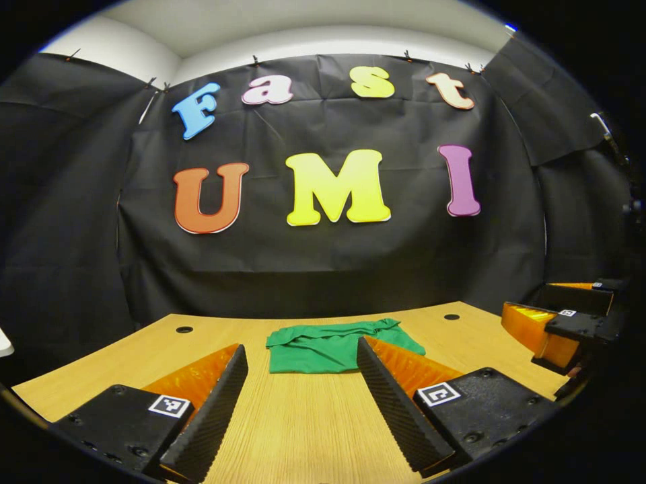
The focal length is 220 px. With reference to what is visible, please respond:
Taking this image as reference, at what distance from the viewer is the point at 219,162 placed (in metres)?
0.686

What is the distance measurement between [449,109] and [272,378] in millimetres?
1251

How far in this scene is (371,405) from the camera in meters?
0.241

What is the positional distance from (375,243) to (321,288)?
0.238 m

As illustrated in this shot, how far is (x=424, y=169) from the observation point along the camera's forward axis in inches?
25.97

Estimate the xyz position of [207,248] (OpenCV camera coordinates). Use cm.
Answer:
(-39.4, 2.4, 66.3)

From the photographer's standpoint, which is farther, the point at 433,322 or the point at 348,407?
the point at 433,322

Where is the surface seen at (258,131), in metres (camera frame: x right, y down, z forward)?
(-0.238, -0.484, 0.697)

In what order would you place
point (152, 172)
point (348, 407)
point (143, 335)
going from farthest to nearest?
point (152, 172) → point (143, 335) → point (348, 407)

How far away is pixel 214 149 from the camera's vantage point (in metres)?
0.684

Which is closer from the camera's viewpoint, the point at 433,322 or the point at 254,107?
the point at 433,322

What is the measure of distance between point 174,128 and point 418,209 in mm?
1068

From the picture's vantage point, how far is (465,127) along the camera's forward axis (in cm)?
66.6

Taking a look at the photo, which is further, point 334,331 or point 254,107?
point 254,107

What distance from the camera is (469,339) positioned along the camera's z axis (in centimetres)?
39.1

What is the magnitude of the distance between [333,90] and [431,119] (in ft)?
1.394

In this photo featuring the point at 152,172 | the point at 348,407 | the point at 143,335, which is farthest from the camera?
the point at 152,172

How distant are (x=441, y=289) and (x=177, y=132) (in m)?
1.291

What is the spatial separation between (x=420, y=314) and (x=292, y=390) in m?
0.499

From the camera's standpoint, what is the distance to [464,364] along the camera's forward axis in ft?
0.977

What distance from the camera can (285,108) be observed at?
69.5 cm

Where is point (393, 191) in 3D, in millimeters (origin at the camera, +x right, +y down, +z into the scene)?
(240, -194, 685)

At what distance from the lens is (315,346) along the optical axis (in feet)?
1.508
